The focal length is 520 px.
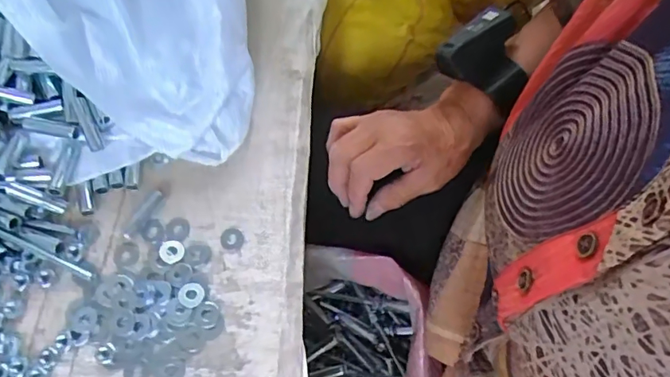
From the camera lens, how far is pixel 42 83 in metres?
0.411

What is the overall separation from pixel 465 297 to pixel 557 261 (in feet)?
0.512

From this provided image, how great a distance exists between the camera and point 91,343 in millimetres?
370

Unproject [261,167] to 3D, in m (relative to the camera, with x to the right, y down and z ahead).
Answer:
(-0.060, -0.017, 0.429)

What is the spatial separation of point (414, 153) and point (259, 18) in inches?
8.86

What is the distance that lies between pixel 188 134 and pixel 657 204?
0.312 meters

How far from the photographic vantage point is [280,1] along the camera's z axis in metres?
0.502

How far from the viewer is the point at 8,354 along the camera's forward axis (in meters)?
0.362

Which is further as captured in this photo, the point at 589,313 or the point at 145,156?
the point at 145,156

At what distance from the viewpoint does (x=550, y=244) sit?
267 millimetres

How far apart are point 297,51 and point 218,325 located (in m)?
0.244

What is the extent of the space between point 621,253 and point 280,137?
0.281 metres

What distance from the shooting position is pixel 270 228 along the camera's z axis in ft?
1.334

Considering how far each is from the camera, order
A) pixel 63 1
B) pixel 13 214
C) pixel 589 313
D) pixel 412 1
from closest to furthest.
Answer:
pixel 589 313, pixel 63 1, pixel 13 214, pixel 412 1

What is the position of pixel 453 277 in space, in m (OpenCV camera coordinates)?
(0.095, 0.071, 0.414)

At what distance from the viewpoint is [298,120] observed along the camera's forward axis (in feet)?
1.425

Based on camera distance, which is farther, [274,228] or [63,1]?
[274,228]

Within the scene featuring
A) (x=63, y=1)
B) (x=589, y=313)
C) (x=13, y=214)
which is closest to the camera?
(x=589, y=313)

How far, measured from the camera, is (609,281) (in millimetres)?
236

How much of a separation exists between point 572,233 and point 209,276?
0.255 metres

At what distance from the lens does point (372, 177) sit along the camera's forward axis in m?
0.402

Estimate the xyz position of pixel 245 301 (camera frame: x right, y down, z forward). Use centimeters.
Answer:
(-6.6, 8.4, 38.8)

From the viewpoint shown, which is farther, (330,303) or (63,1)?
(330,303)
